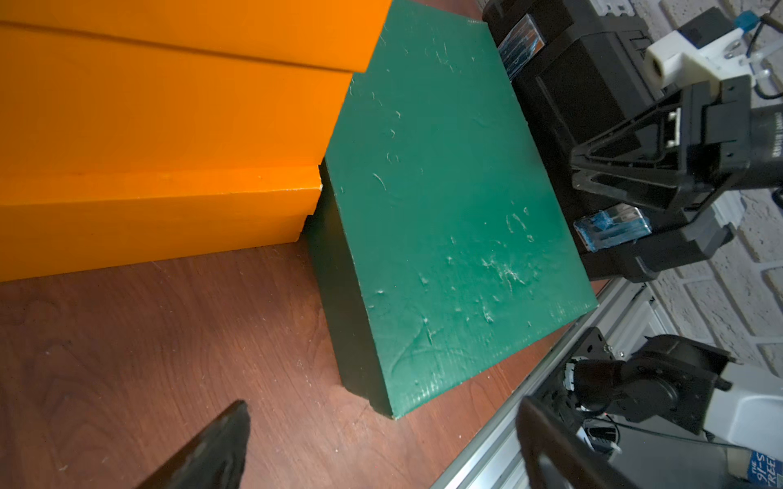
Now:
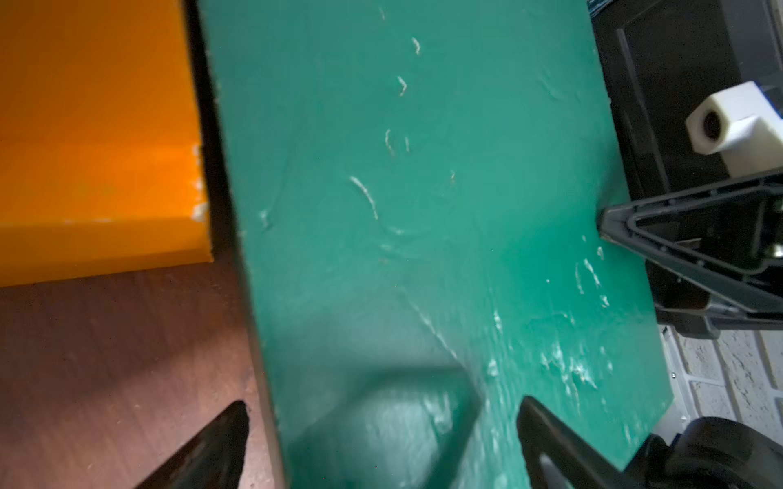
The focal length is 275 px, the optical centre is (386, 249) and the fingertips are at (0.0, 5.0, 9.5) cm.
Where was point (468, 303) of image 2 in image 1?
[436, 230]
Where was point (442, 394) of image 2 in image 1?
[422, 268]
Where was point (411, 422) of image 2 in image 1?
[405, 275]
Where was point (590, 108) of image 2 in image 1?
[510, 128]
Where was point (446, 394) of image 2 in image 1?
[425, 268]
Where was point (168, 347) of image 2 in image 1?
[276, 288]
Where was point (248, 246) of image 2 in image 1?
[337, 199]
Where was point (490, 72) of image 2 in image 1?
[444, 118]
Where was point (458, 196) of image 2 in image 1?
[426, 180]
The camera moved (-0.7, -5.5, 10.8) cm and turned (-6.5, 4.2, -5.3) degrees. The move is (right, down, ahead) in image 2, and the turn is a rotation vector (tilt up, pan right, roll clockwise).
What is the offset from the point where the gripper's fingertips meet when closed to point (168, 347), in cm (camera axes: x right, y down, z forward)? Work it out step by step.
Same point in image 1: (276, 288)
Lens distortion: small
With the camera's turn undone = (276, 288) rotated by (6.5, -4.2, 5.3) degrees = (251, 246)
Disparity in y = 246 - 347 = -101 px
Pixels from centre = 246 - 249 = -3 px
Depth = (focal length * move down - pixels from centre * move ahead) / disparity = (275 * (-5.5) - (-3) * 10.8) / (-101) = (-1512.5 - (-32.4)) / (-101) = -1480.1 / (-101) = 14.7 cm
Right of the camera ≈ -11.7 cm
Down from the camera ≈ 4.9 cm
From the fingertips = (right, down, depth) - fingertips = (-11.7, 4.9, 14.7) - (0.0, 5.0, 9.5) = (-11.7, -0.1, 5.2) cm
Is that point where the fingertips would close? no
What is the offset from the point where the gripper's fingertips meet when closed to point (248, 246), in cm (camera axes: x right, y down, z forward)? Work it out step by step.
Same point in image 1: (337, 199)
Lens distortion: small, but non-square pixels can throw off triangulation
Depth ≈ 7.8 cm
Right of the camera = (x - centre x) * depth / focal length = (248 - 386) * 7.8 / 275 = -3.9 cm
Down from the camera = (y - centre y) * depth / focal length = (246 - 249) * 7.8 / 275 = -0.1 cm
From the fingertips = (right, down, depth) - fingertips = (-3.9, -0.1, 7.8) - (0.0, 5.0, 9.5) = (-3.9, -5.1, -1.7) cm
Is that point where the fingertips would close? no
